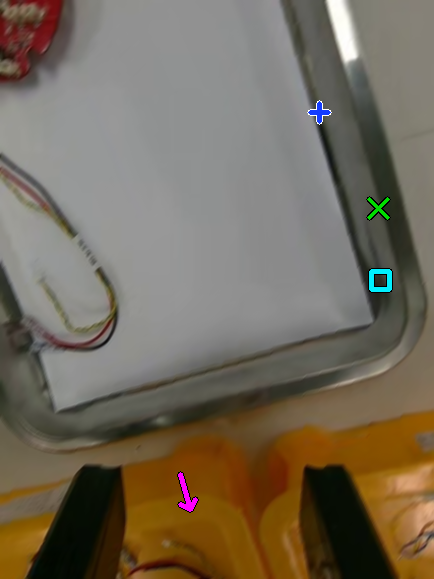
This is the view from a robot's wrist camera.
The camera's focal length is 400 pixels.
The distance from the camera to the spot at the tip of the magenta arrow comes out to 8.1 inches.
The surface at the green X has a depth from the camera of 7.9 inches.
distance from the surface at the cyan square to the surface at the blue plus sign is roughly 4.0 inches
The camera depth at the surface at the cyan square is 8.9 inches.
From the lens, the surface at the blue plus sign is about 8.7 inches away.
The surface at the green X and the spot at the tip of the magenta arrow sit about 7.1 inches from each other.
